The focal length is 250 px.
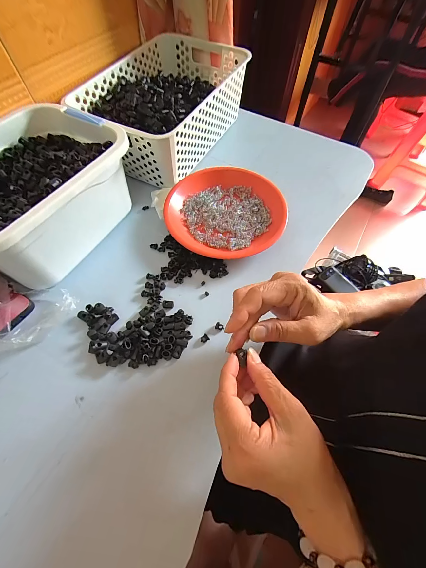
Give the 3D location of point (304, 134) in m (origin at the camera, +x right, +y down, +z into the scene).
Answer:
(0.197, -0.322, 0.530)

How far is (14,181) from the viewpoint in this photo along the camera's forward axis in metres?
0.333

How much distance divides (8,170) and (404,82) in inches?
59.19

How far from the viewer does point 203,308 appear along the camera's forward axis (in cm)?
34.3

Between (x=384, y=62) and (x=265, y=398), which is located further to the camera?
(x=384, y=62)

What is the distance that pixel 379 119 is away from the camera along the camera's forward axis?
4.721 ft

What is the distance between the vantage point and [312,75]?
120.7 cm

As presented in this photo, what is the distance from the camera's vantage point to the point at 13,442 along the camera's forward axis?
0.256 metres

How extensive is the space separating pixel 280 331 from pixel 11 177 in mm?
400

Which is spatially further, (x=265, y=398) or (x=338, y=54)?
(x=338, y=54)

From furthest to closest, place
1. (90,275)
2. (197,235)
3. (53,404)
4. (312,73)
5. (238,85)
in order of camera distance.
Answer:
1. (312,73)
2. (238,85)
3. (197,235)
4. (90,275)
5. (53,404)

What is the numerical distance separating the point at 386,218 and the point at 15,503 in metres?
1.666

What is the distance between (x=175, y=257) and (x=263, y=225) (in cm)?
15.5

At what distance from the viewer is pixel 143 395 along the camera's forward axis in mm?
285

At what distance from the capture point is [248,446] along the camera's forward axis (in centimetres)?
17.2

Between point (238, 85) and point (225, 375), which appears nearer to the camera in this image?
point (225, 375)

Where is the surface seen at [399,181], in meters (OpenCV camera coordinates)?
(0.963, -0.527, 1.272)

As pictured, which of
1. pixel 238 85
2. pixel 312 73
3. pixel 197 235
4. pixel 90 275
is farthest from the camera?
pixel 312 73

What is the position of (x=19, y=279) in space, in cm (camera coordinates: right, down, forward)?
(-25.2, -0.5, 32.2)

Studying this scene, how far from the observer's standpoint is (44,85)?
0.380 metres

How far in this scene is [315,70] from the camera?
1.201 meters

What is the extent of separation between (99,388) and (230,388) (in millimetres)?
173

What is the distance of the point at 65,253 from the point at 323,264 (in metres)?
0.736
